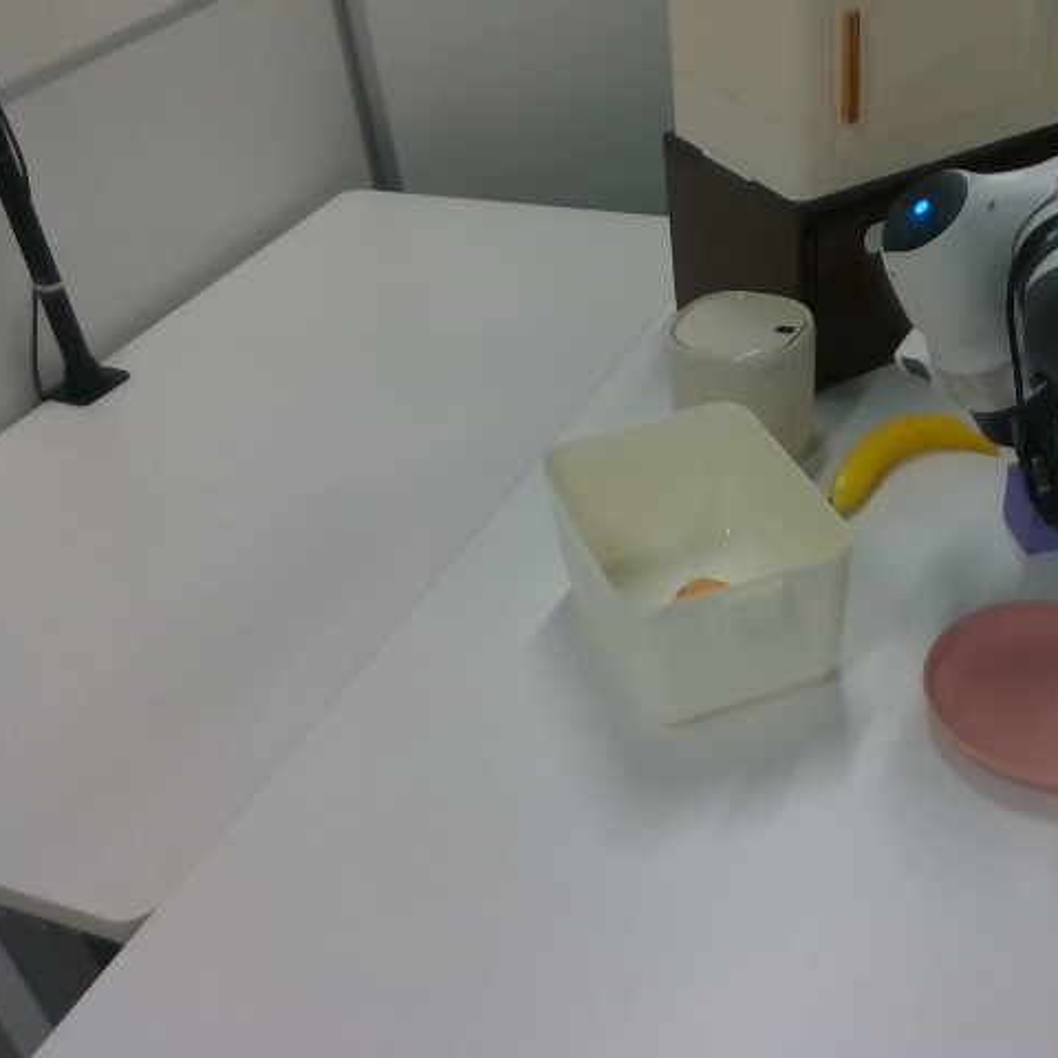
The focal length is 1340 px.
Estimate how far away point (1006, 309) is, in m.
0.958
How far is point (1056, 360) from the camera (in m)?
0.883
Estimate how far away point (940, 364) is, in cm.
100.9
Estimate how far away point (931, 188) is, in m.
0.930
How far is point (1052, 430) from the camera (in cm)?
105.6
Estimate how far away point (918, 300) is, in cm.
94.9
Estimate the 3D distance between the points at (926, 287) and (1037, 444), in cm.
19.4
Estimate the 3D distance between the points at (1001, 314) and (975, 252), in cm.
5.9
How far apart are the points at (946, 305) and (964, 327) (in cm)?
2.5
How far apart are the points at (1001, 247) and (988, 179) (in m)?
0.047
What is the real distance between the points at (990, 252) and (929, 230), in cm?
4.7
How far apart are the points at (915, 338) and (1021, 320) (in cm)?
11.3
